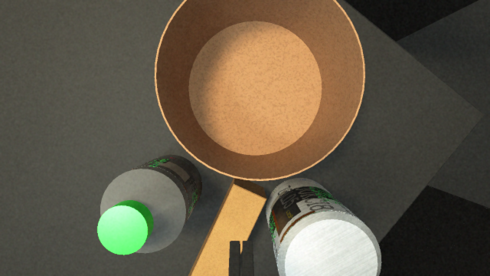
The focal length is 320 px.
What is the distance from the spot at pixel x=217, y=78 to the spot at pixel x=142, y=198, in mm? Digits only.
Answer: 146
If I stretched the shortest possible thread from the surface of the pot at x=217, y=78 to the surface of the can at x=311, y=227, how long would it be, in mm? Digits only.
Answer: 23
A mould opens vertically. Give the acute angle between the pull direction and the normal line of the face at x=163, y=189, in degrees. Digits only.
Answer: 55
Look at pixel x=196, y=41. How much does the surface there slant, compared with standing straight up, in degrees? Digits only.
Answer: 5
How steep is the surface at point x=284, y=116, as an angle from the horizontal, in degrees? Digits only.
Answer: 0
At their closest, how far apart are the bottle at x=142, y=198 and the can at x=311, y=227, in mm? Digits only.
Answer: 65
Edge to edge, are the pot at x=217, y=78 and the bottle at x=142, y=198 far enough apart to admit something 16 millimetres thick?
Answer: Yep
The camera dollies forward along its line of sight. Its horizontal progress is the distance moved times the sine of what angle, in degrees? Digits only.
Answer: 4
